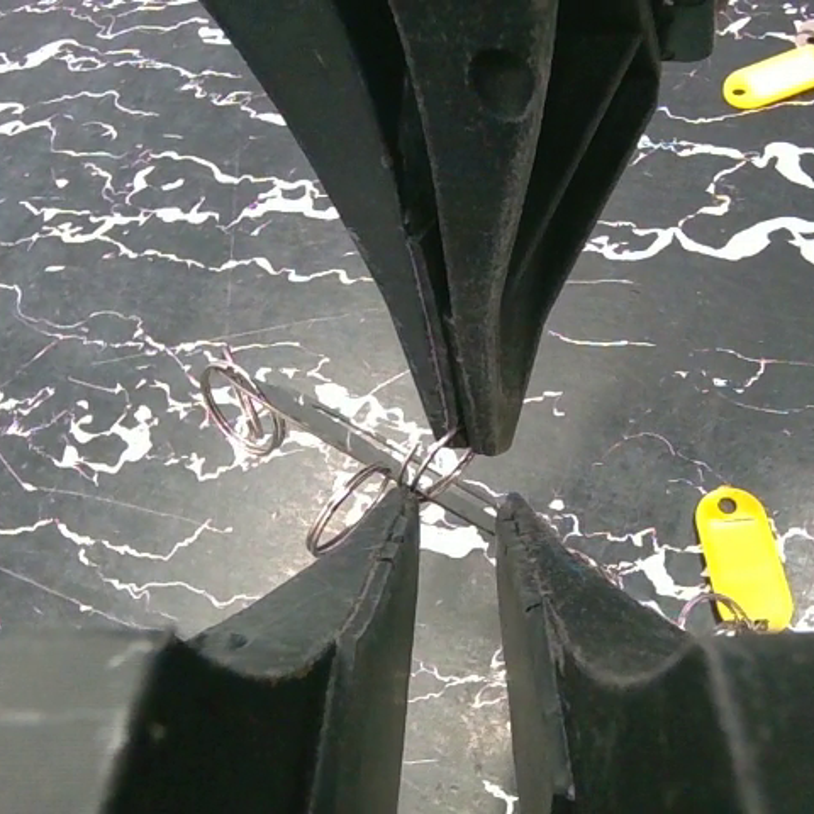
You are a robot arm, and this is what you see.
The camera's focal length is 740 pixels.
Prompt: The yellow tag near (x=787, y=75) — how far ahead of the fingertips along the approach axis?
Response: about 9.2 in

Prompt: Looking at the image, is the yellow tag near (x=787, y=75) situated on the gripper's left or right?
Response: right

